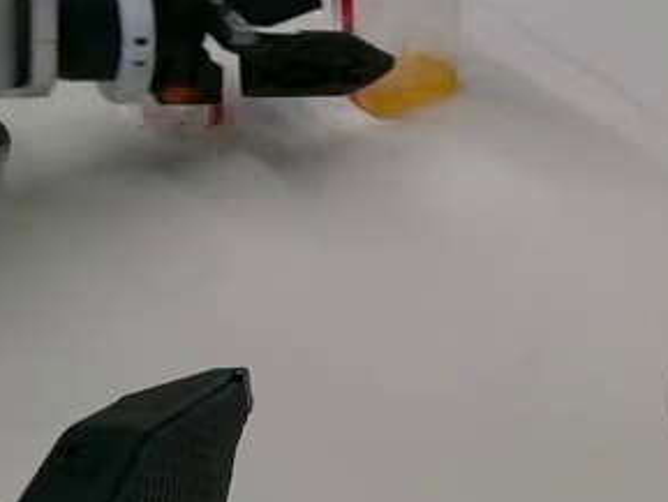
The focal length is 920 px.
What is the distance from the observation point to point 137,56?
393 millimetres

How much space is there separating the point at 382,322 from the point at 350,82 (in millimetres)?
133

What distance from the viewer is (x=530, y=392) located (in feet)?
0.99

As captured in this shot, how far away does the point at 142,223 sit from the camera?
1.280 ft

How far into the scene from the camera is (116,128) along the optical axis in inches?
17.78

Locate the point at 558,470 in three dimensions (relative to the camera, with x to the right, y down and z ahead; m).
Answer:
(0.070, 0.069, 0.275)

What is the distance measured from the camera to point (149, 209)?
0.40 meters

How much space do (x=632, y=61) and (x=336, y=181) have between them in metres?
0.20

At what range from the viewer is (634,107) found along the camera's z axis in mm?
456

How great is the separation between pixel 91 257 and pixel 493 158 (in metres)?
0.18

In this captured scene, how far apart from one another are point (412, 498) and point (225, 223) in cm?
15.9

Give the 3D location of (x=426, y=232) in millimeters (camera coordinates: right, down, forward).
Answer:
(40, -7, 378)

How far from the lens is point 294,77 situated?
0.41 m

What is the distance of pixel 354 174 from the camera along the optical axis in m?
0.41

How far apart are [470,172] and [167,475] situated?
347 millimetres

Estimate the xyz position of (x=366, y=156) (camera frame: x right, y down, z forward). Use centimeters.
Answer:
(1.7, -4.3, 42.7)

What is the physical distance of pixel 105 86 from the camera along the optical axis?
1.339 feet

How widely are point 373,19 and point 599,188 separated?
130 millimetres
